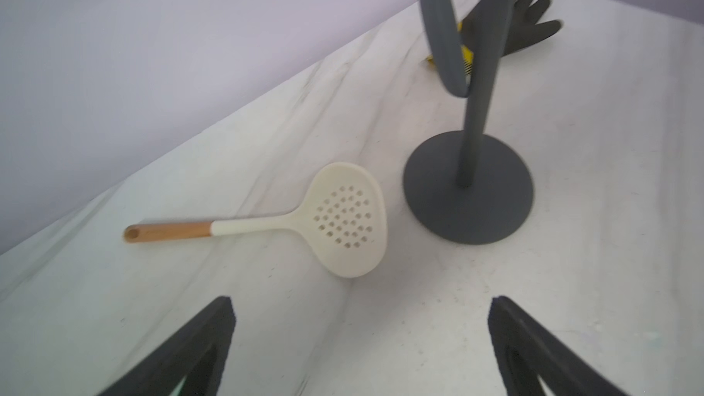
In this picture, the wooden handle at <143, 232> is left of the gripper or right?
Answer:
left
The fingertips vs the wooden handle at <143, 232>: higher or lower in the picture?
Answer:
lower
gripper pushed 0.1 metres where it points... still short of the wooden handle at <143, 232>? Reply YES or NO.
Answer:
YES
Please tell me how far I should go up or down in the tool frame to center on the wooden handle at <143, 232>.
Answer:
0.132 metres down
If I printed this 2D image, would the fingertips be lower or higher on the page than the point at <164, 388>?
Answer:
higher
